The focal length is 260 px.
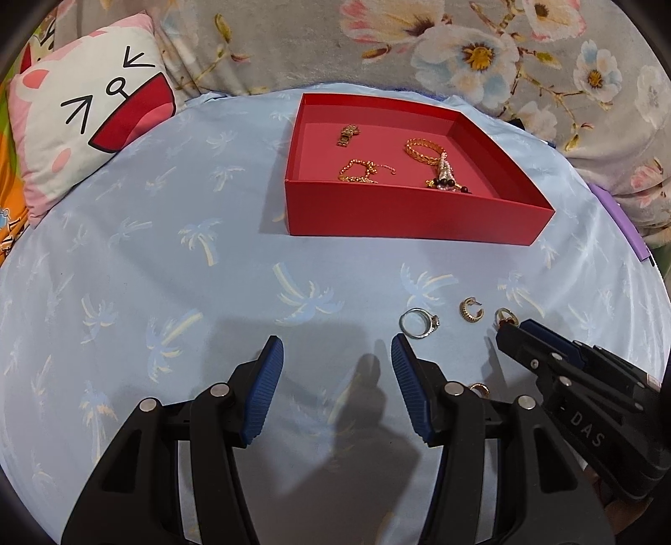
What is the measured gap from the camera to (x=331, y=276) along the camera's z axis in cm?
17.0

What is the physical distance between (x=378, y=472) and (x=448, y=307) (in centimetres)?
11.3

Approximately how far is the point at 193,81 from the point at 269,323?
21.72 inches

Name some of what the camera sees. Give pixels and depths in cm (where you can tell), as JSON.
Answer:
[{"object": "cat-face pillow", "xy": [88, 122]}, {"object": "gold chain", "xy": [361, 171]}, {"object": "silver ring", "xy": [417, 324]}, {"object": "gold bangle", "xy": [425, 152]}, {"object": "gold hoop earring", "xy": [471, 311]}, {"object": "red box", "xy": [403, 214], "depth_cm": 17.8}]

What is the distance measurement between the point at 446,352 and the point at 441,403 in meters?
0.079

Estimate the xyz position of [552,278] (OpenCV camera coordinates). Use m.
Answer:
(0.212, 0.007, 0.186)

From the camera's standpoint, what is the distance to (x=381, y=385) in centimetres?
12.8

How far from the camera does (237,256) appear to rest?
0.574ft

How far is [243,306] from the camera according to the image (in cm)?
15.1

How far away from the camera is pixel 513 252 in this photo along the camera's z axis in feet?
0.665

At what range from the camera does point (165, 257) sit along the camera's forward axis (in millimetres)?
169

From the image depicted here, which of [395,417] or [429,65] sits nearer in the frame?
[395,417]

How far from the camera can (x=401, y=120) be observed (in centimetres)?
32.8

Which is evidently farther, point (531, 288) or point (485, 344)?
point (531, 288)

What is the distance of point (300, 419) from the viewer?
11.4 cm

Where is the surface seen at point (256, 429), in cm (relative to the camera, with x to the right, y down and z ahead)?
(-2.6, 5.2, 7.1)

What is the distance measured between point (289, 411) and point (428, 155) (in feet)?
1.036

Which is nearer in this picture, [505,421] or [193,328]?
[505,421]
